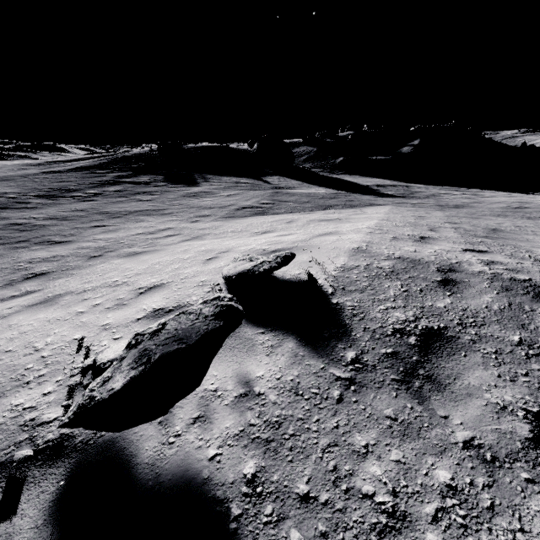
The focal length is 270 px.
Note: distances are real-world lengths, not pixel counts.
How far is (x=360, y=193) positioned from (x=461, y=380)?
57.2 ft

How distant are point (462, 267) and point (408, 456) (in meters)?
3.28

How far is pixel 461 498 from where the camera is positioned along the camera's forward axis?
161cm

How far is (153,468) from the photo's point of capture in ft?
5.97

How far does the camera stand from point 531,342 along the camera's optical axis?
8.95 ft

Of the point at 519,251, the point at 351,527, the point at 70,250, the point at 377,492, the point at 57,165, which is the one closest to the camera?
the point at 351,527

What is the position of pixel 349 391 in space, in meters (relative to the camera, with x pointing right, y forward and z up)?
(0.66, 2.25, -1.01)

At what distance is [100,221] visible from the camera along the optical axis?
11.5m

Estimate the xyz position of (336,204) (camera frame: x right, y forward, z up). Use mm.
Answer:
(3243, 13219, 3201)

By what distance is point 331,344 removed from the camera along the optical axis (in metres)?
2.71

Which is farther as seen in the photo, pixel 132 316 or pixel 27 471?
pixel 132 316

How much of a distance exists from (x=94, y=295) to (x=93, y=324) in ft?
4.19

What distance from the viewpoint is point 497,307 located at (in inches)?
127

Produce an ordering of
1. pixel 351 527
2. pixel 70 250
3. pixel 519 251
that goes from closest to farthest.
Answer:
pixel 351 527
pixel 519 251
pixel 70 250

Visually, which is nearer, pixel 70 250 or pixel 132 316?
pixel 132 316

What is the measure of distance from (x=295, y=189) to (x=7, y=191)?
17926 millimetres

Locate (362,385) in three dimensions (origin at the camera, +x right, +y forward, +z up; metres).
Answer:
(0.79, 2.30, -0.98)

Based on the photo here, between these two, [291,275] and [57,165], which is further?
[57,165]

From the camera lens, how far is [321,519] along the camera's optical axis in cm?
153

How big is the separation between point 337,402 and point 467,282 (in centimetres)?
282

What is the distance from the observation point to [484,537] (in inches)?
57.6

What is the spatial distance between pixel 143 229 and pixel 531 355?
10.7m

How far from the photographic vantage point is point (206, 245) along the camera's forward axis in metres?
6.85
